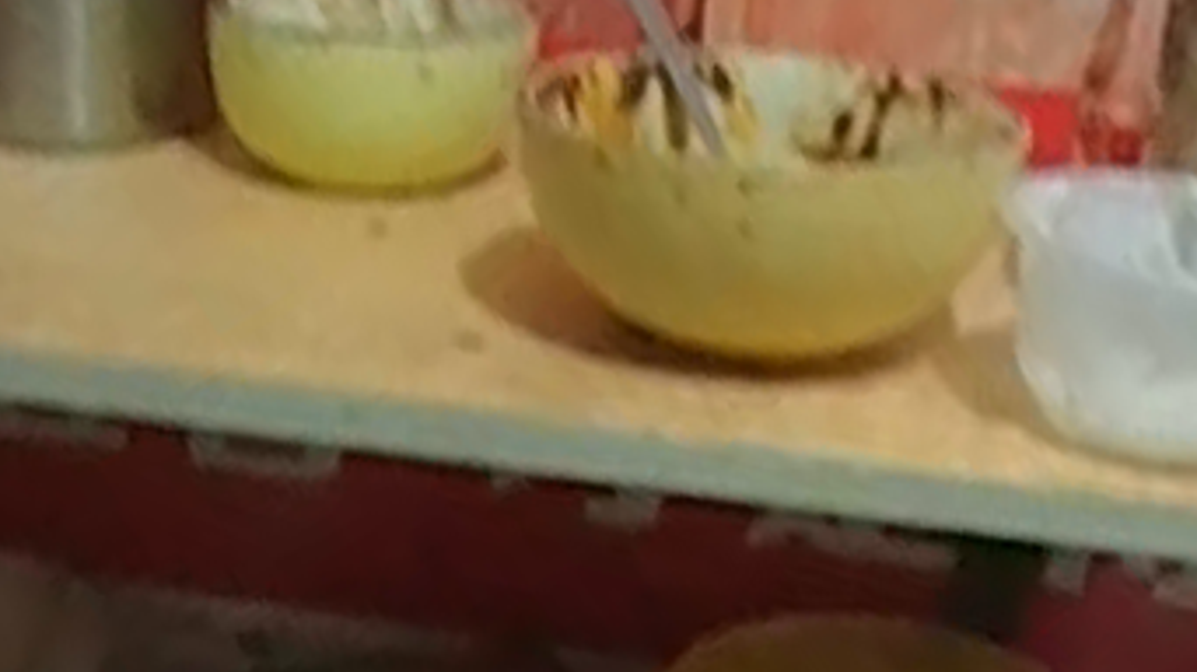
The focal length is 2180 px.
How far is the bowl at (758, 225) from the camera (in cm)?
70.1
